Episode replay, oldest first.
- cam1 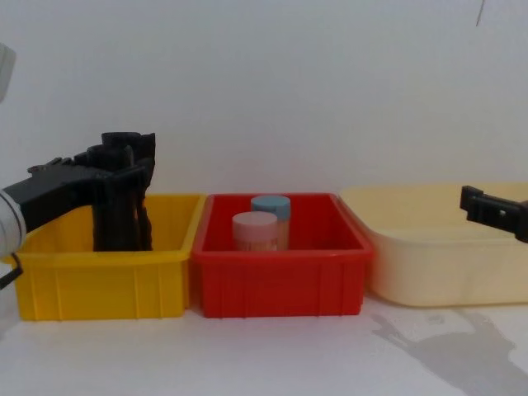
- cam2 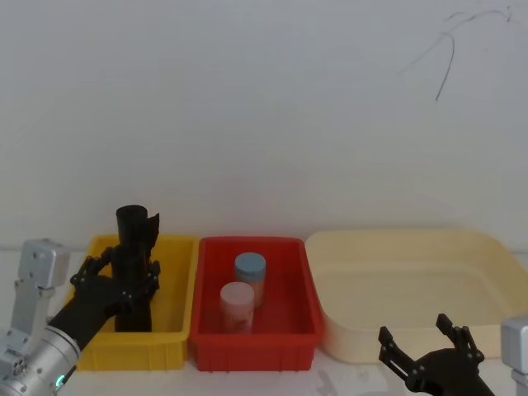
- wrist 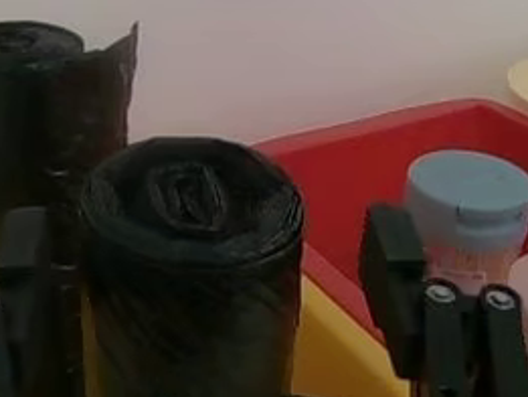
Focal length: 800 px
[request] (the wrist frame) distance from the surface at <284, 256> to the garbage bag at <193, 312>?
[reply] approx. 0.7 in
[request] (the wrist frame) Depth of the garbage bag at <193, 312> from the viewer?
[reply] approx. 5.4 in
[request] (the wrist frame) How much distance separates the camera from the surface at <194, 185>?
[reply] approx. 6.1 in
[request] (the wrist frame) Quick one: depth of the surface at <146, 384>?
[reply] approx. 6.2 in
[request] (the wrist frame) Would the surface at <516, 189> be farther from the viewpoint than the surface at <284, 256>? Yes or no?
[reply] yes
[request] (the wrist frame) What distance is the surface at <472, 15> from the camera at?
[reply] approx. 19.8 in
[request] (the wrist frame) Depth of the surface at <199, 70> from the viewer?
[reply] approx. 16.2 in
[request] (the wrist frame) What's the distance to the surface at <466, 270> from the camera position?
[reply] approx. 12.6 in
